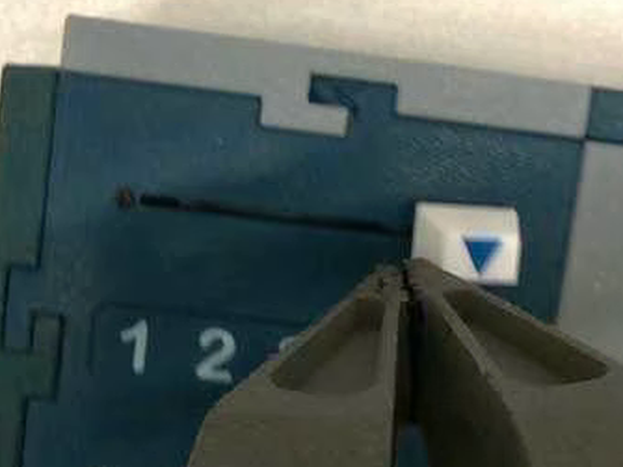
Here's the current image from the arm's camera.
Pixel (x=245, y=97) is 3.4 inches above the tabletop.
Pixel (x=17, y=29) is 0.0 inches above the tabletop.
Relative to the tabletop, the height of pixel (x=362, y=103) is 3.4 inches.
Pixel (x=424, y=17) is 0.0 inches above the tabletop.
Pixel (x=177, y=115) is 3.4 inches above the tabletop.
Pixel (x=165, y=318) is 3.5 inches above the tabletop.
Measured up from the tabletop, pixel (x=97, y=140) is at 3.4 inches.
